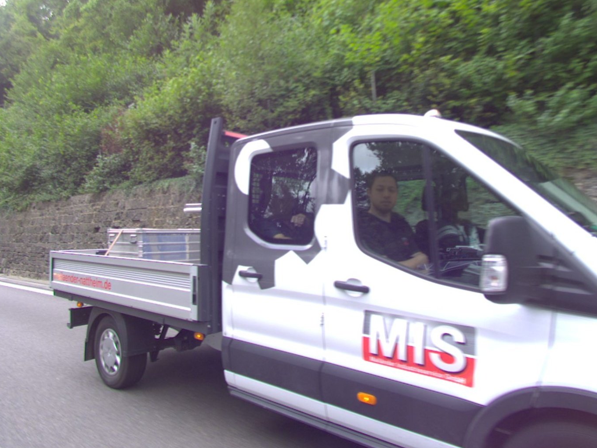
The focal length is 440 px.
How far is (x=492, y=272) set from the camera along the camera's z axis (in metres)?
2.49

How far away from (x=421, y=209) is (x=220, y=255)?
1.91 metres

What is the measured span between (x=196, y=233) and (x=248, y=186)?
0.61 m

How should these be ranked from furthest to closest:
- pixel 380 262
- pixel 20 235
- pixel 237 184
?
1. pixel 20 235
2. pixel 237 184
3. pixel 380 262

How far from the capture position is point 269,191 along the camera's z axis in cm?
291

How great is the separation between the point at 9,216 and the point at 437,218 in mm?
20045

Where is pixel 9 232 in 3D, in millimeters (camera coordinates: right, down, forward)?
(-12064, 335, 18287)

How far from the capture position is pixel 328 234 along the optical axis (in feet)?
8.64

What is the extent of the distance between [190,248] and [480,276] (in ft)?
6.88

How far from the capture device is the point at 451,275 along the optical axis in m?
2.33

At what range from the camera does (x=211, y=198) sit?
11.4ft

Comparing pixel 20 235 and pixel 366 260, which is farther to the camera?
pixel 20 235

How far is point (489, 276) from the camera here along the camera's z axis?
2.41 m

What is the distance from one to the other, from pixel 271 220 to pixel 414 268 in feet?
3.25

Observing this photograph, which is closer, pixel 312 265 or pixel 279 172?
pixel 279 172

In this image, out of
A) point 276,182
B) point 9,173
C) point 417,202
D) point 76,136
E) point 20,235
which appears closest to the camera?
point 276,182

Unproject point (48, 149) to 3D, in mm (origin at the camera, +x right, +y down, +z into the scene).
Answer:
(-9327, -2719, 16413)

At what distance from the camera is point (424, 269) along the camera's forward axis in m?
2.32

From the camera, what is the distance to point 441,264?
2455mm

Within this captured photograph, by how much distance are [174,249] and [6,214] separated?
19.5 meters

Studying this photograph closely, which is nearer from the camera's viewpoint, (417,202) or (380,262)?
(380,262)

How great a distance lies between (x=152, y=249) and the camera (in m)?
3.76

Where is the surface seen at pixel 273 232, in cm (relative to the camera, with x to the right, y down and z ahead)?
(-16, 6, 292)
